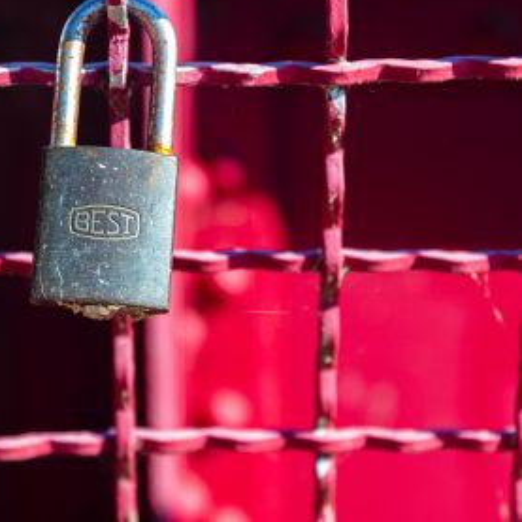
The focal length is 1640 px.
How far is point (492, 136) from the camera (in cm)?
57.0
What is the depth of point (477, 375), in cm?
58.5
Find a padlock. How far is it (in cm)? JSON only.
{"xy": [106, 191], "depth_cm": 46.1}
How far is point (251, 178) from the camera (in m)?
0.57
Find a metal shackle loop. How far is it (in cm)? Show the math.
Location: (76, 70)
Opposite edges: (51, 130), (168, 21)
Apparent span = sqrt((168 - 51)^2 + (130 - 21)^2) = 160 px
Real span: about 4.6 cm
Depth = focal length * real span / apparent span = 1640 * 4.6 / 160 = 47.1 cm
